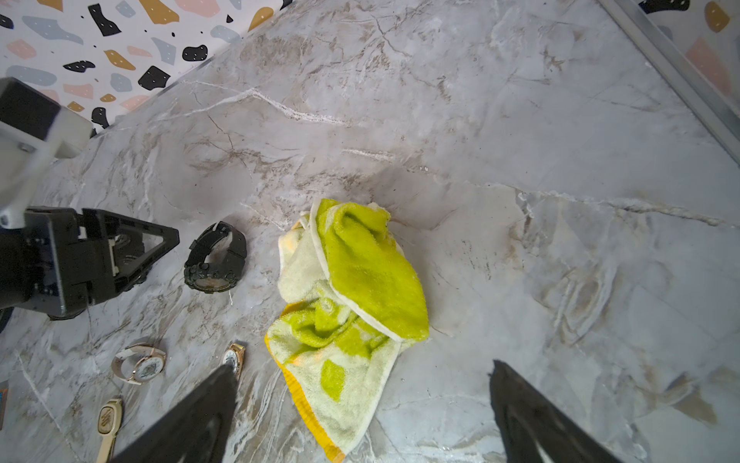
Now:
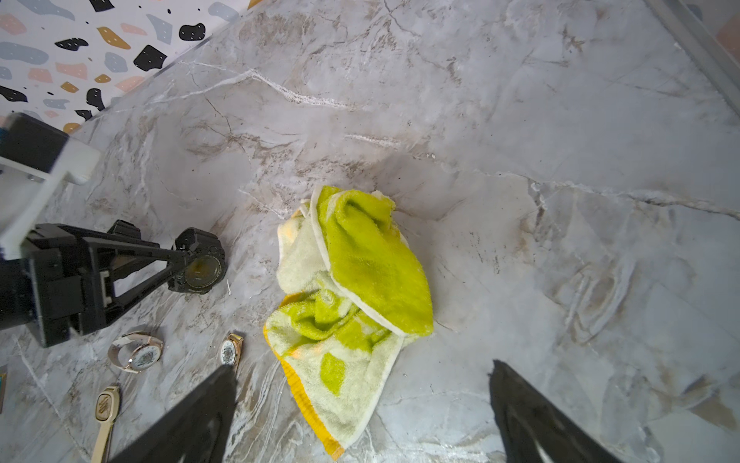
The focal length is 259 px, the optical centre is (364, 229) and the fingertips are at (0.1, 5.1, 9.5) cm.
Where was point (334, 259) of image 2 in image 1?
[333, 268]
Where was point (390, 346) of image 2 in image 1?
[388, 351]
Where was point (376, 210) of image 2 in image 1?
[372, 221]
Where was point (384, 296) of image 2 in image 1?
[381, 302]
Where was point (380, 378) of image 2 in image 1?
[379, 383]
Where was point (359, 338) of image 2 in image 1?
[358, 344]
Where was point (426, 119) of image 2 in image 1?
[418, 133]
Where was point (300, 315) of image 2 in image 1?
[301, 323]
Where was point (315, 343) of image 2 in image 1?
[315, 351]
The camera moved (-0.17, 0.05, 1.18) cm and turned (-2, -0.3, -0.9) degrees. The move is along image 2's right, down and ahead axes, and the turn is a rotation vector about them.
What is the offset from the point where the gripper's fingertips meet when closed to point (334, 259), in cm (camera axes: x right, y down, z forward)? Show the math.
In image 1: (333, 268)
Lens distortion: small
Corrected for the turn = (333, 268) rotated by (2, 0.3, 0.9) degrees = (334, 258)
Disparity in y = 258 − 259 = -1 px, too small to triangulate
Depth by eye ≈ 20.7 cm
Right of the camera ≈ -2.4 cm
Down from the camera ≈ 2.2 cm
From the fingertips = (right, down, depth) − fingertips = (-2.4, 2.2, 20.7) − (0.1, 5.1, 9.5) = (-2.5, -2.9, 11.2) cm
Between the fingers? no
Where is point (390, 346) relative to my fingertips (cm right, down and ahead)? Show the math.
In image 1: (388, 351)
Lens distortion: small
Corrected for the turn = (388, 351) rotated by (2, 0.3, 0.9) degrees = (387, 341)
Disparity in y = 341 − 346 = -5 px, too small to triangulate
Depth by eye ≈ 22.6 cm
Right of the camera ≈ 2.3 cm
Down from the camera ≈ 9.5 cm
From the fingertips = (right, down, depth) − fingertips = (2.3, 9.5, 22.6) − (0.1, 5.1, 9.5) = (2.2, 4.4, 13.1) cm
Between the fingers? no
